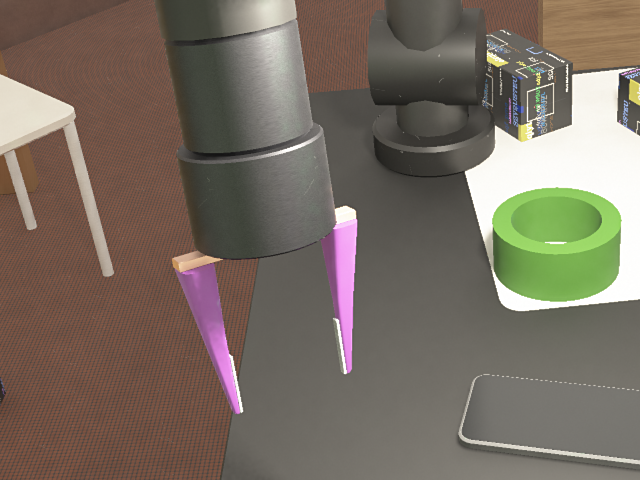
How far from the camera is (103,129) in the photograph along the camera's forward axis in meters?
3.445

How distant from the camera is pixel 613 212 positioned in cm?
90.4

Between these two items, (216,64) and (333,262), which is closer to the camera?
(216,64)

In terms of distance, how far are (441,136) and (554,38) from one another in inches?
93.85

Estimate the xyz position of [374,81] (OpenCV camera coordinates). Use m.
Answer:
(0.054, -0.157, 1.056)

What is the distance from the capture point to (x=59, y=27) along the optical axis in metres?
4.306

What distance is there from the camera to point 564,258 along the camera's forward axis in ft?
2.831

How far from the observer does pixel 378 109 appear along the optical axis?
1.236m

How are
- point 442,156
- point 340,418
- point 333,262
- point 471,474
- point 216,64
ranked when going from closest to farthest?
1. point 216,64
2. point 333,262
3. point 471,474
4. point 340,418
5. point 442,156

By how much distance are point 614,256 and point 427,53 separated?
281 mm

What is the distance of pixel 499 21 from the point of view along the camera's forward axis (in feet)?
12.577

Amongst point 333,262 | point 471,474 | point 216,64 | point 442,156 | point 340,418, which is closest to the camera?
point 216,64

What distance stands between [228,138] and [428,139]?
544 mm

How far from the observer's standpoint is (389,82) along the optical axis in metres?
1.053

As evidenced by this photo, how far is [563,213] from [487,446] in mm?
277

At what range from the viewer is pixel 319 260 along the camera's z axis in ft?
3.222

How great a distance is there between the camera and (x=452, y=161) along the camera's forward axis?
1.074 meters

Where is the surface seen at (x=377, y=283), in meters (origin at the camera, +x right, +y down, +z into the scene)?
(0.051, 0.038, 0.940)

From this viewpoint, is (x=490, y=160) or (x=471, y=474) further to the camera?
(x=490, y=160)

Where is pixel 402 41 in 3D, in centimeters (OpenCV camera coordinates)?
(8.0, -19.4, 103.7)

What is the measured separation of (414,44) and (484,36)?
0.096 metres

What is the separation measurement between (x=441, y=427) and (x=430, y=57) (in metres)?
0.405
